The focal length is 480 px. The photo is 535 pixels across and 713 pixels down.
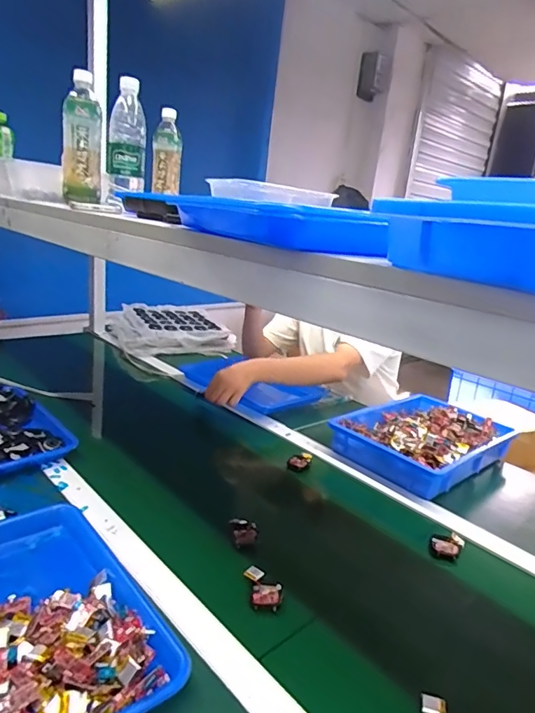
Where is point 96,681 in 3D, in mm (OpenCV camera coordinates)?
(-151, 288, 429)

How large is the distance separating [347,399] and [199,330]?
0.493 m

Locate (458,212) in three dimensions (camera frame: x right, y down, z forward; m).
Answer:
(0.104, -0.078, 0.263)

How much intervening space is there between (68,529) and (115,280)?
1060mm

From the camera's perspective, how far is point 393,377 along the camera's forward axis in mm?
1354

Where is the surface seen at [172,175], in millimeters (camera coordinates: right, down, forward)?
(-201, -383, 1022)

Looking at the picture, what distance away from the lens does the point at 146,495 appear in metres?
0.920

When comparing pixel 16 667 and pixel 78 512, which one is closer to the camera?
pixel 16 667

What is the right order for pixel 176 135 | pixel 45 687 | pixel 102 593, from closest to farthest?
1. pixel 45 687
2. pixel 102 593
3. pixel 176 135

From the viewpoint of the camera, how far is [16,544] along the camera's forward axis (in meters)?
0.613

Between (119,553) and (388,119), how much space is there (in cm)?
265.4

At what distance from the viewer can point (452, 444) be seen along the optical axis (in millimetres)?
925

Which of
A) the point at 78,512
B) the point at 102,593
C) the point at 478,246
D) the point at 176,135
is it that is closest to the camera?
the point at 478,246

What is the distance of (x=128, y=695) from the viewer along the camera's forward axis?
42.8cm

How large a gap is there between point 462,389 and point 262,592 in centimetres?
239.7

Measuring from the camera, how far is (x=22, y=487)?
72.9cm

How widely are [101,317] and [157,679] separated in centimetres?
123.3

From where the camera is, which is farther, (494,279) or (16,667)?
(16,667)

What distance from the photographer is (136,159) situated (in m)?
0.844

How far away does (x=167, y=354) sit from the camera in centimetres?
137.9

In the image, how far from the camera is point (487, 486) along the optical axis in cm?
95.7

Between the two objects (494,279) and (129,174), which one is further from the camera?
(129,174)

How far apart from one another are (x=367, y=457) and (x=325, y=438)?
219 millimetres
